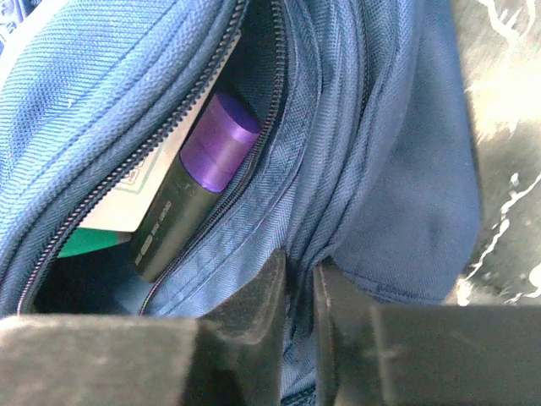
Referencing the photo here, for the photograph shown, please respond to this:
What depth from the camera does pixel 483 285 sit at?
0.174 metres

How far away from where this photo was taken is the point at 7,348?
0.112 ft

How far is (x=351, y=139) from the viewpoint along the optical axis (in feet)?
0.384

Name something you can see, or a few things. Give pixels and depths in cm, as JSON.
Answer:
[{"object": "purple cap", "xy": [220, 139], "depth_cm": 13.4}, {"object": "white card", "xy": [136, 199], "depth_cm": 15.0}, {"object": "dark marker", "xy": [186, 204], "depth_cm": 14.8}]

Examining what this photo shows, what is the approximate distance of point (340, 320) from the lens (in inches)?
2.86

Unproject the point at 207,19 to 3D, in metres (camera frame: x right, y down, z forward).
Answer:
(-0.016, -0.046, 0.095)

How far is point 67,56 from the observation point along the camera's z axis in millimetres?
105

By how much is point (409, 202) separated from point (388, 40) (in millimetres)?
69

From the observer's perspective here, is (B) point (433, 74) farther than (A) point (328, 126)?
Yes

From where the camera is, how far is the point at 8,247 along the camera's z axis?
0.368 feet

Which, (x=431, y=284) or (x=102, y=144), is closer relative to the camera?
(x=102, y=144)

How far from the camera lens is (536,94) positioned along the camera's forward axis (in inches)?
6.01

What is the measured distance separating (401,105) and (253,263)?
81mm

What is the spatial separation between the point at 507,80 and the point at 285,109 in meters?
0.110

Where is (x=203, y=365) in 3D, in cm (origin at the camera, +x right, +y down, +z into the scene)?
(-0.7, 1.8, 4.0)

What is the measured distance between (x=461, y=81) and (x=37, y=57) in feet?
0.553

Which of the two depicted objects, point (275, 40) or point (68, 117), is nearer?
point (68, 117)

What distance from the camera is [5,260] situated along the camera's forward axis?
0.114m
